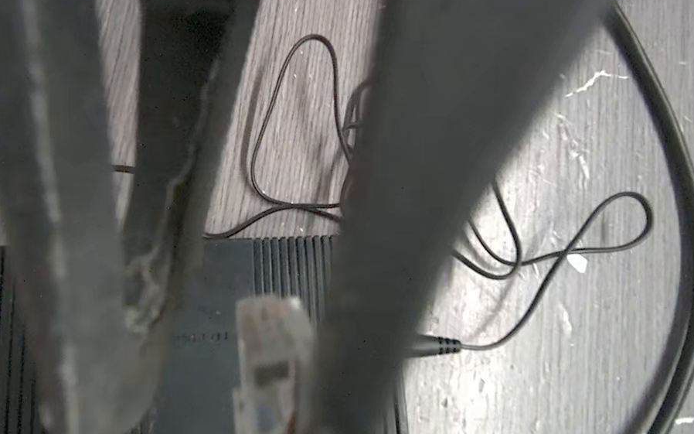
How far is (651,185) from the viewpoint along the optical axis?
0.840 feet

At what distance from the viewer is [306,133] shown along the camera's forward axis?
223mm

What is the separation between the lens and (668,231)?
253mm

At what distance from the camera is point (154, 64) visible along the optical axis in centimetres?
7.5

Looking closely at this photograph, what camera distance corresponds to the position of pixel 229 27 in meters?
0.077

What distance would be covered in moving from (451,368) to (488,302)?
0.099ft

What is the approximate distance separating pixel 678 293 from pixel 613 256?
31mm

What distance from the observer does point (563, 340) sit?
9.13 inches

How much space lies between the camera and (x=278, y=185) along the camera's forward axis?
0.216m

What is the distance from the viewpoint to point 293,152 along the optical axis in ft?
0.721

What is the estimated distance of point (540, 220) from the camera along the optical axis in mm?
240

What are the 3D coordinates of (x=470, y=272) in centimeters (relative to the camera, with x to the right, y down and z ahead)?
(4.9, 2.1, 22.8)

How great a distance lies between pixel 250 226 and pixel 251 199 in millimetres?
11

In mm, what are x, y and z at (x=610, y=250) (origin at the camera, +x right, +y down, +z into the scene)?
(109, 13, 243)

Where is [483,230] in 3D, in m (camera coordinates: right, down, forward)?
(0.055, 0.005, 0.233)

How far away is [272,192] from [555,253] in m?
0.122
